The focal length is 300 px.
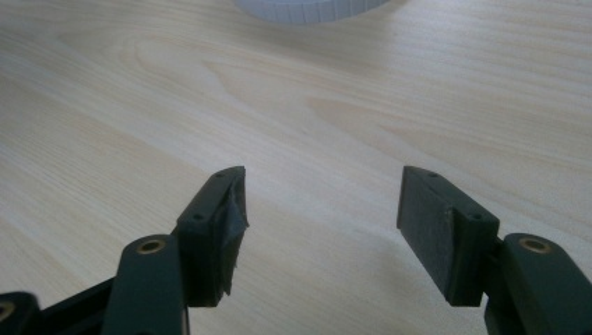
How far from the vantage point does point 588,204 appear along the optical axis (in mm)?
127

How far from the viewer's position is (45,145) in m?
0.207

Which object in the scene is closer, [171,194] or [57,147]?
[171,194]

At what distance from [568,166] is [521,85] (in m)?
0.048

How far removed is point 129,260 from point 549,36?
0.222m

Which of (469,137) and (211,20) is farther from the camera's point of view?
(211,20)

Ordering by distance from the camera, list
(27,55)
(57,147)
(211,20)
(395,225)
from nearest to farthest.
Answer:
1. (395,225)
2. (57,147)
3. (211,20)
4. (27,55)

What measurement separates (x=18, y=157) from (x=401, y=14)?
275 millimetres

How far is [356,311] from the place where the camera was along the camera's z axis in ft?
0.419

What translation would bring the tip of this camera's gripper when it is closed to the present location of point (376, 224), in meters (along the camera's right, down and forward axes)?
(0.029, 0.020, 0.029)

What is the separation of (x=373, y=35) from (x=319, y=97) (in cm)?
5.6

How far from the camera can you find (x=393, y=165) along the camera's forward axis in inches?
5.99

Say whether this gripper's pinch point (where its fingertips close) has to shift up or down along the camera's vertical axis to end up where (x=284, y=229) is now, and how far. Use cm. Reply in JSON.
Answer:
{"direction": "down", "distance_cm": 2.4}

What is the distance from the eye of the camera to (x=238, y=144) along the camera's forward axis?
0.579 ft

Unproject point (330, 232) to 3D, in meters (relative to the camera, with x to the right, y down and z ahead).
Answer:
(0.016, 0.031, 0.144)

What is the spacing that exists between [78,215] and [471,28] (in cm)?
25.7

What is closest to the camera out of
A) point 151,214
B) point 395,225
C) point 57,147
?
point 395,225

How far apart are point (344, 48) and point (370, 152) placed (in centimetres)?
7.7

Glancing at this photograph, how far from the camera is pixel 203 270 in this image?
0.225 ft

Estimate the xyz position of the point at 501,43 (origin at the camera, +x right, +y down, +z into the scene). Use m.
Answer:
(0.117, -0.070, 0.170)

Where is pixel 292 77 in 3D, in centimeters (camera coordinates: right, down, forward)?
(-0.2, -5.6, 19.0)

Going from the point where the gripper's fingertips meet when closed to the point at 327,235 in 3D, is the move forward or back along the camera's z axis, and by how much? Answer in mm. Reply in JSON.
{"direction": "forward", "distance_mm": 32}

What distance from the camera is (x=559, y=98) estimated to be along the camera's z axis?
150 mm

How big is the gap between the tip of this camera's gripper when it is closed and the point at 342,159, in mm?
50

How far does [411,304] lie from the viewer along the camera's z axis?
4.91 inches

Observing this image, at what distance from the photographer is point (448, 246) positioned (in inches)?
2.95

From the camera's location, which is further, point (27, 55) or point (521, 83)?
point (27, 55)
